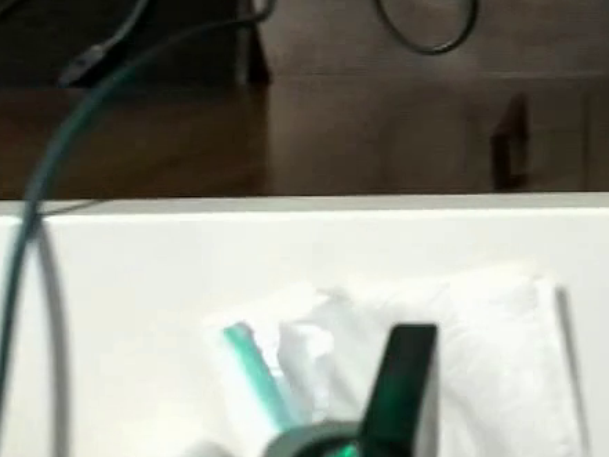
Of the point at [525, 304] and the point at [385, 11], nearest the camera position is the point at [525, 304].
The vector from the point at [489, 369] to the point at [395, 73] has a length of 0.910 m.
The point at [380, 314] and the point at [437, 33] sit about 0.897 m from each other.
